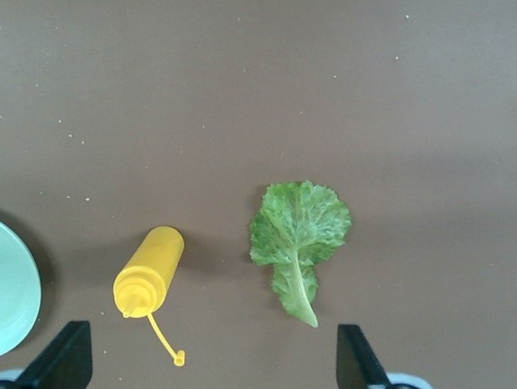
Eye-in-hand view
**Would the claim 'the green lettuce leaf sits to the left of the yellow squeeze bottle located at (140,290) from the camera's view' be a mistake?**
yes

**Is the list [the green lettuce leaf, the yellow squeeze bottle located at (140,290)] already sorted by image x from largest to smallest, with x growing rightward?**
yes

